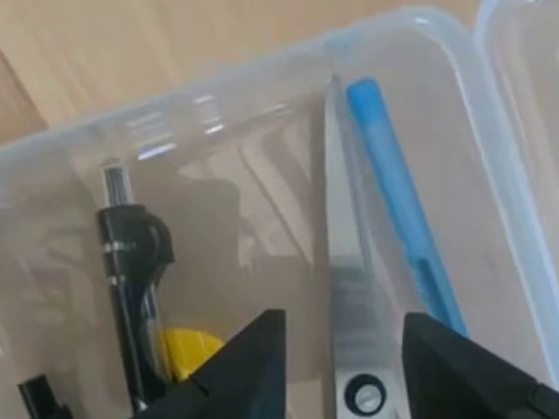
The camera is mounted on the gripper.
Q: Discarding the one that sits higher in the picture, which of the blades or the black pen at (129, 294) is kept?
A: the black pen
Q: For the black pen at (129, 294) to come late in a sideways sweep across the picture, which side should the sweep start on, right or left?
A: right
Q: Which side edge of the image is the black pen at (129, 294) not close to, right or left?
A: right
